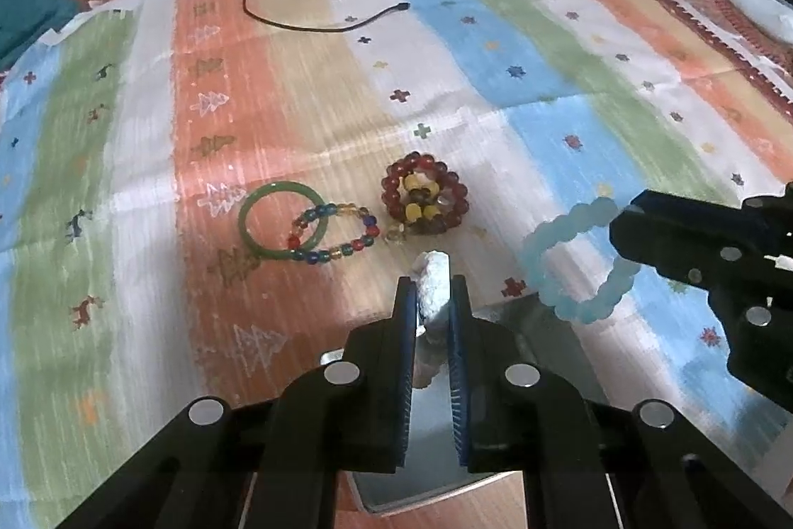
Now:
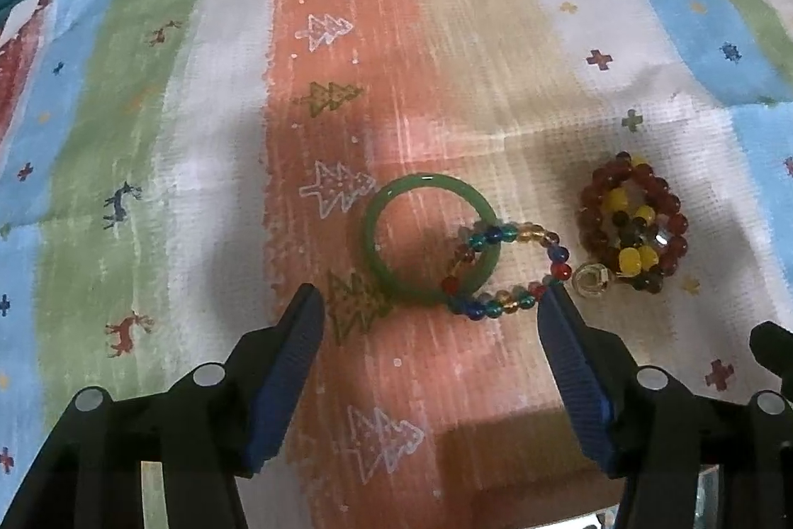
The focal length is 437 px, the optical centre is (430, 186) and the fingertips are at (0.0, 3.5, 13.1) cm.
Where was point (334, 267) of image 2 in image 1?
[222, 245]
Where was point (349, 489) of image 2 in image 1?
[238, 382]
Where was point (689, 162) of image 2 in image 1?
[470, 150]
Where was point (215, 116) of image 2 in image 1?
[139, 164]
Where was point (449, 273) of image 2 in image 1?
[293, 238]
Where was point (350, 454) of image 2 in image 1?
[238, 358]
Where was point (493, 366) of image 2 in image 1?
[329, 293]
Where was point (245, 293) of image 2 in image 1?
[166, 269]
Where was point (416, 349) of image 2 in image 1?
[276, 286]
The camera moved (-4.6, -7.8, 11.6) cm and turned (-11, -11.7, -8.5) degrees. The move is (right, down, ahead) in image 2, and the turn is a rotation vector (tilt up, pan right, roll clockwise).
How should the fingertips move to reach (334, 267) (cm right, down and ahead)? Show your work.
In image 1: (222, 245)
Lens distortion: significant, but it mostly cancels in the depth
Corrected for the turn = (222, 245) rotated by (11, 11.7, 8.5) degrees = (323, 137)
Shift in y = 137 - 267 = -130 px
Pixels from centre = 137 - 186 = -49 px
Depth = (focal length * move down - pixels from centre * move ahead) / shift = (437 * (-7.8) - (-49) * 11.6) / (-130) = (-3408.6 - (-568.4)) / (-130) = -2840.2 / (-130) = 21.8 cm
Right of the camera: about -4.9 cm
Down from the camera: about 4.2 cm
Offset = (right, down, depth) - fingertips = (-4.9, 4.2, 21.8) - (0.0, 3.5, 13.1) = (-4.9, 0.7, 8.7) cm
Is that point where the fingertips would close? no
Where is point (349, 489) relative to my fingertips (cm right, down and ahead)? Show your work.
In image 1: (238, 382)
Lens distortion: too large to triangulate
Depth: about 16.3 cm
Right of the camera: about -3.8 cm
Down from the camera: about 13.9 cm
Offset = (right, down, depth) - fingertips = (-3.8, 13.9, 16.3) - (0.0, 3.5, 13.1) = (-3.8, 10.4, 3.2) cm
Is that point where the fingertips would close? no
